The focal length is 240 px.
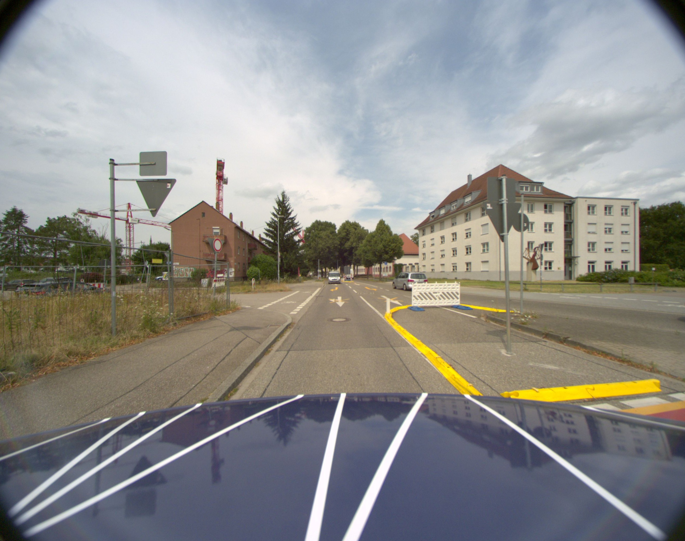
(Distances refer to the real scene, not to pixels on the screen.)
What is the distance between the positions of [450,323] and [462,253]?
3685 centimetres

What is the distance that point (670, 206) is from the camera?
2144 inches

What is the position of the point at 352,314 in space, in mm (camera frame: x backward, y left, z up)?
(-9781, -339, -1669)

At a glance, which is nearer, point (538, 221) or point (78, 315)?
point (78, 315)

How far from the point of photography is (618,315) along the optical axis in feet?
29.5

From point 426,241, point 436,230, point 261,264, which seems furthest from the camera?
point 426,241

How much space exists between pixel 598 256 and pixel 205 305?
50.0 meters

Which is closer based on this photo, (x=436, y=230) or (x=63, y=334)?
(x=63, y=334)

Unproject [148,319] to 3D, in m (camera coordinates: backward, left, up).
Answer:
(-5.52, 4.48, -1.07)

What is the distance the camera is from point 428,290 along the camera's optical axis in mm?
10098

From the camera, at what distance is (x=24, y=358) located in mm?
3645

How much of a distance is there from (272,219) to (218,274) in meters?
15.0

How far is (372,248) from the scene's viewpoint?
43099 mm

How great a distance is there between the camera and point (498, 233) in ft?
14.1

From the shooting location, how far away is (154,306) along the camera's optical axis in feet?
20.8

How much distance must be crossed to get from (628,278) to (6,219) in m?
122

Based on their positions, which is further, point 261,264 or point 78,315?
point 261,264

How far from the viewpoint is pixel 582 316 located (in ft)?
28.4

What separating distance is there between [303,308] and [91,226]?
5887cm

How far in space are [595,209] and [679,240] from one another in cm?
3952

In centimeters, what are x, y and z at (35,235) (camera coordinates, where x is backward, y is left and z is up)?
(-5892, 7560, 926)

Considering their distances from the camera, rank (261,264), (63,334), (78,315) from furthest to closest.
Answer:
1. (261,264)
2. (78,315)
3. (63,334)

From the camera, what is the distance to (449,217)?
43930 mm
